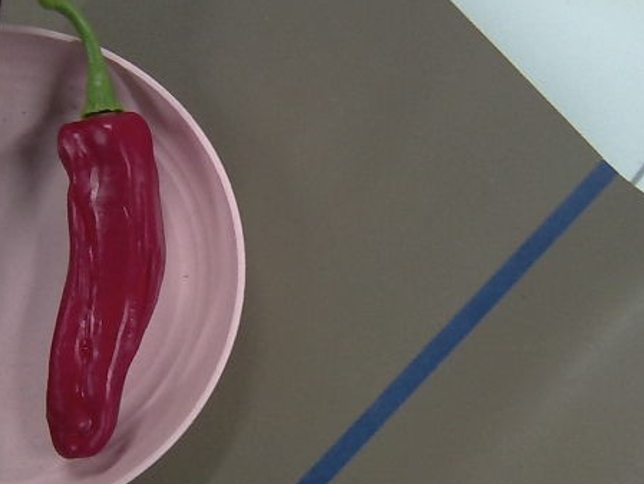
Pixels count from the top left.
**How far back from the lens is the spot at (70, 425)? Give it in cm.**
24.7 cm

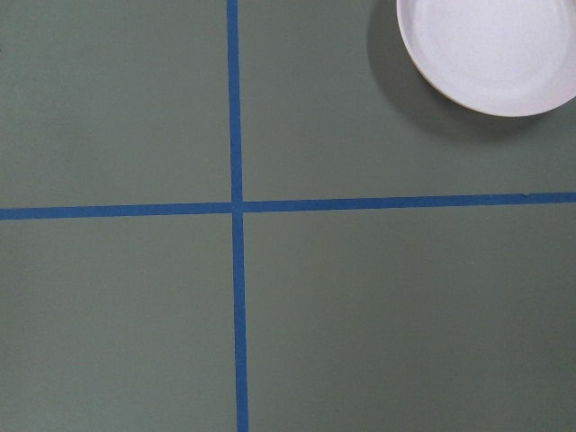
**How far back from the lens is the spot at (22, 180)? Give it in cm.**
37.5 cm

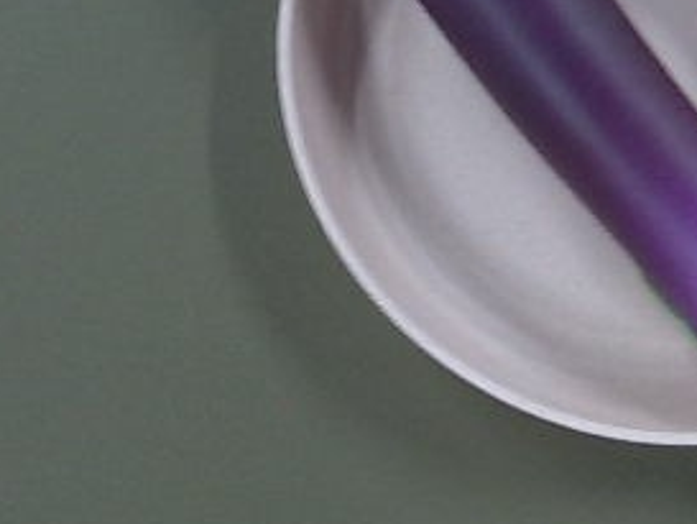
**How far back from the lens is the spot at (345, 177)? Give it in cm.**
30.6 cm

